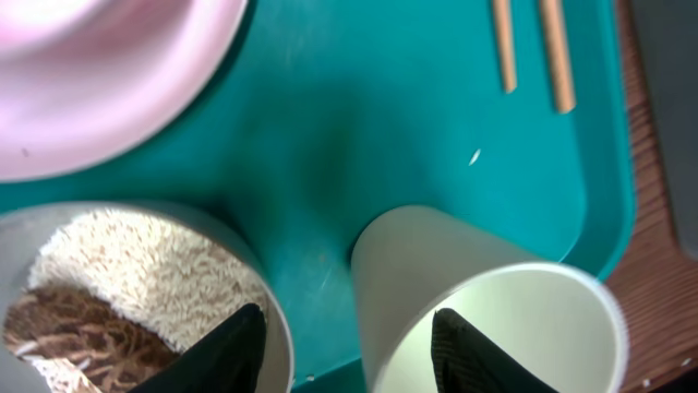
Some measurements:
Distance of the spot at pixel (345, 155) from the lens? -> The depth is 15.9 centimetres.
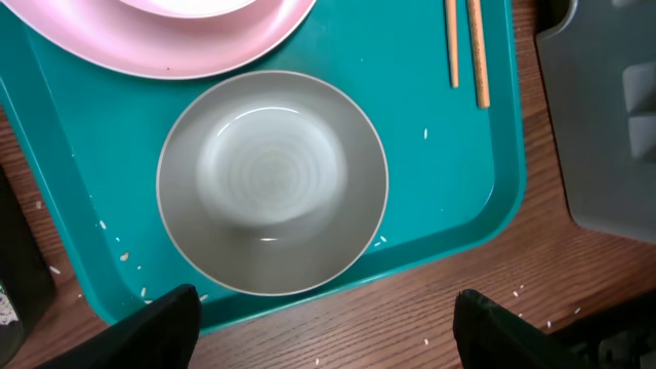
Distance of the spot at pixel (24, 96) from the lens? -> The depth is 17.6 centimetres.
